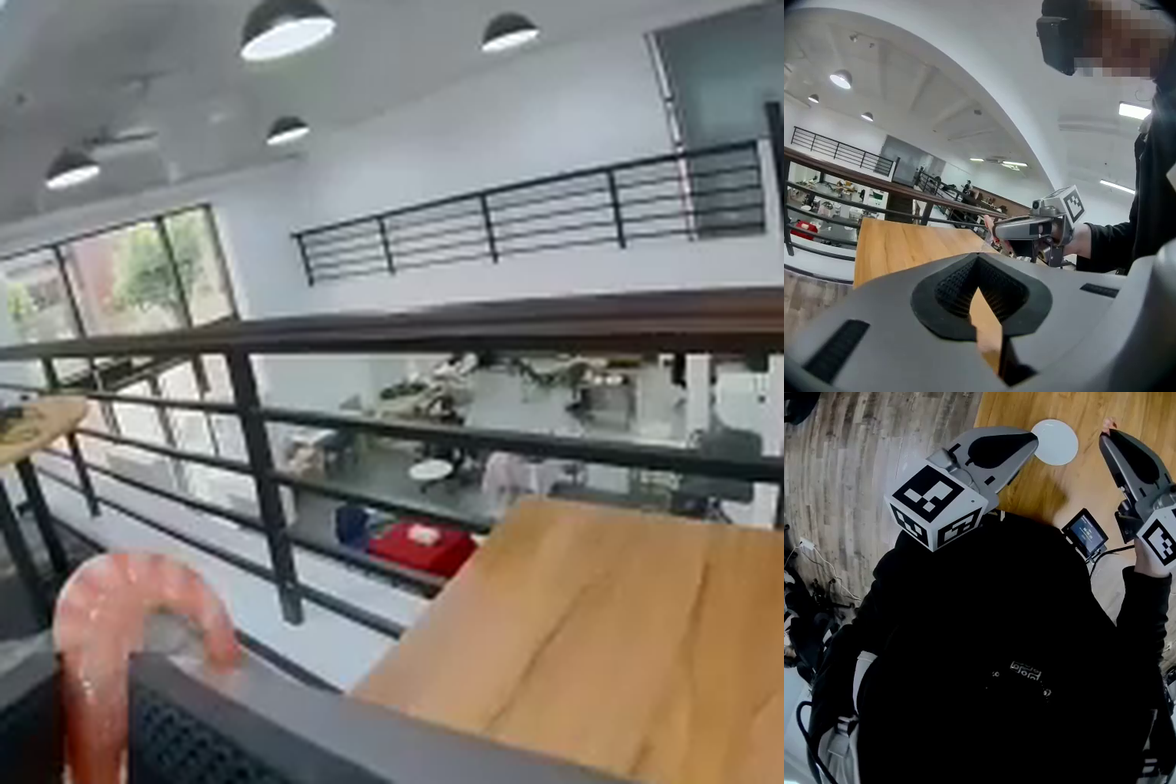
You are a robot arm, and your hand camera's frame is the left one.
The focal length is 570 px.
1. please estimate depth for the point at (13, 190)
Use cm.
403.1 centimetres
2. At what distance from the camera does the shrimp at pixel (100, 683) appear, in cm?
9.0 centimetres
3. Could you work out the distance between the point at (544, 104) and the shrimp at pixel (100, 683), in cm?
604.6 centimetres
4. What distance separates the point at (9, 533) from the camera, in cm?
151.0 centimetres
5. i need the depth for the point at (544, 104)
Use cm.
533.6 centimetres
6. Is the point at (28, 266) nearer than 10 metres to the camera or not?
yes
